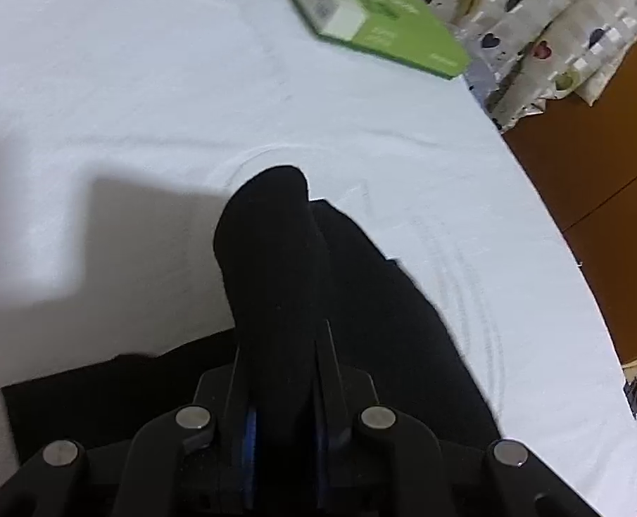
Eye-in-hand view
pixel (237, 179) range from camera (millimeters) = 243
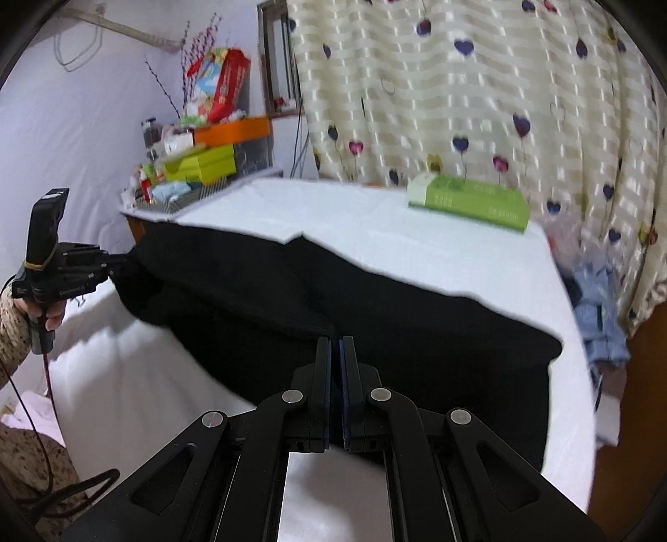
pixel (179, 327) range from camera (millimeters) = 233
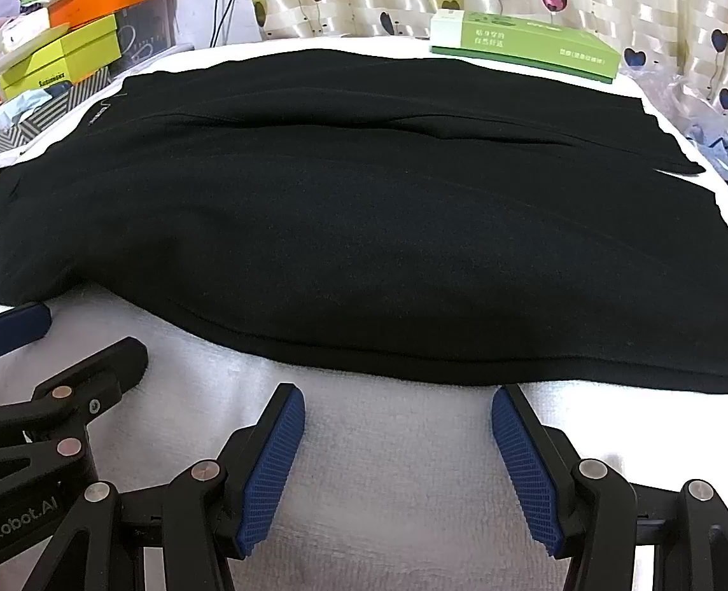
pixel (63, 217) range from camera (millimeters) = 192
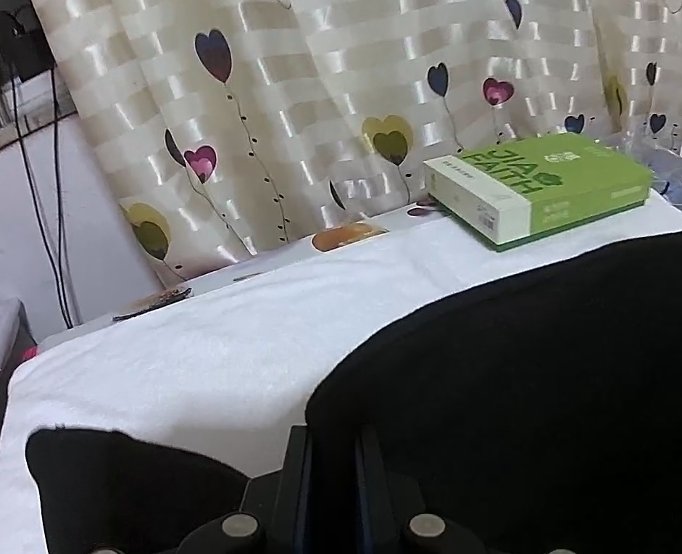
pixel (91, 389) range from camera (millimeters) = 318
